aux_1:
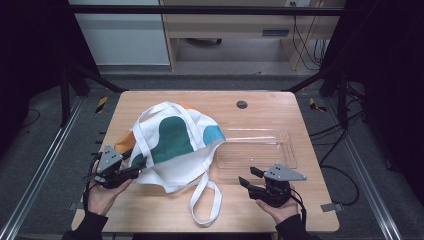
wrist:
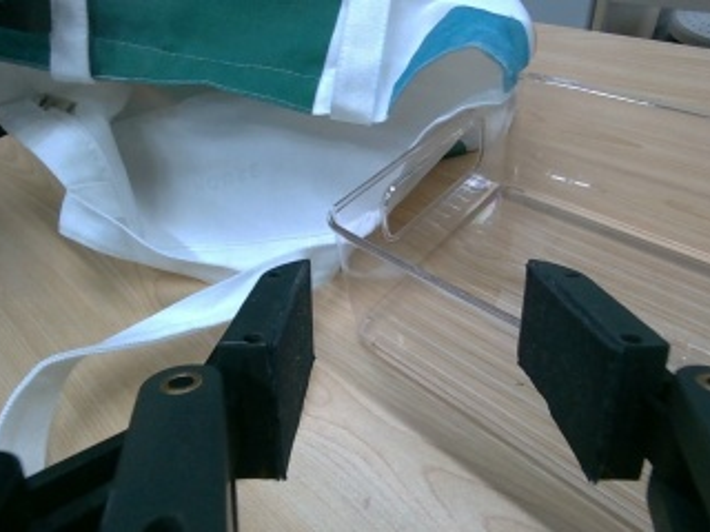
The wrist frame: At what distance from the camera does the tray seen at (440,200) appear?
31.7 cm

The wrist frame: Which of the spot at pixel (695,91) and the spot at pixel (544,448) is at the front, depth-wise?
The spot at pixel (544,448)

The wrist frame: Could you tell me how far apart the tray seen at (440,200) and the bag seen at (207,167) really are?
16.4 cm

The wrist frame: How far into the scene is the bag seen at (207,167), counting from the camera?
34.2 cm

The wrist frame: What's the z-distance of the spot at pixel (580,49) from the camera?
45.4 cm

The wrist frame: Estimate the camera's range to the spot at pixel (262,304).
8.5 cm

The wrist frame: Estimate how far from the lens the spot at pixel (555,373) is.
8.8 cm

